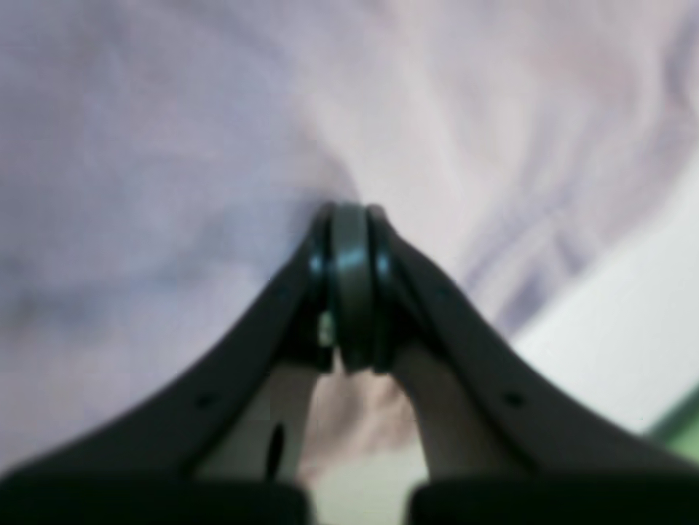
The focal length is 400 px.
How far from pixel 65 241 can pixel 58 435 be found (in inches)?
2.98

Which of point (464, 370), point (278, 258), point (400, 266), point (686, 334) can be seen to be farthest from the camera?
point (686, 334)

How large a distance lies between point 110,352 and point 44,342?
0.059ft

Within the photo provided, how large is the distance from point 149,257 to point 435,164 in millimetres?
91

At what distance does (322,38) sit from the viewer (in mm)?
106

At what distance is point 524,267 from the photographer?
150 mm

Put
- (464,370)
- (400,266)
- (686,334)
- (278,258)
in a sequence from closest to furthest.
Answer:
(464,370) < (400,266) < (278,258) < (686,334)

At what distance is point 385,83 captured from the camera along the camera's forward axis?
113 mm

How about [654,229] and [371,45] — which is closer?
[371,45]

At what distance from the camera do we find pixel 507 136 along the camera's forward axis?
12.6 centimetres

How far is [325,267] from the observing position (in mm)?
97

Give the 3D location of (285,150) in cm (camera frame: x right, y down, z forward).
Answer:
(-1.8, -3.2, 11.6)

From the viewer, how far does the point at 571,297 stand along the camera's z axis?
0.534 ft

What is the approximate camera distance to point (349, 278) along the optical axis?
0.304 ft

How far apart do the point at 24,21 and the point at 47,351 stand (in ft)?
0.30

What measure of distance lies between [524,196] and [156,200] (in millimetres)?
117

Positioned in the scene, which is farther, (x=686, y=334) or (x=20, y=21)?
(x=686, y=334)

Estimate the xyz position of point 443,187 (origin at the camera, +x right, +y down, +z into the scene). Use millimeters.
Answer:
(31, -25, 129)

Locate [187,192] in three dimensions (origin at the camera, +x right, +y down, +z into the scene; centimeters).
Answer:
(-4.6, -2.0, 11.5)

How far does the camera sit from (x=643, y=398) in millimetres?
209

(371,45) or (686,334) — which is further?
(686,334)

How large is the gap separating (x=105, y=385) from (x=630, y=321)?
0.21 m

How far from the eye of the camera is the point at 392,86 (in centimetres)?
11.4
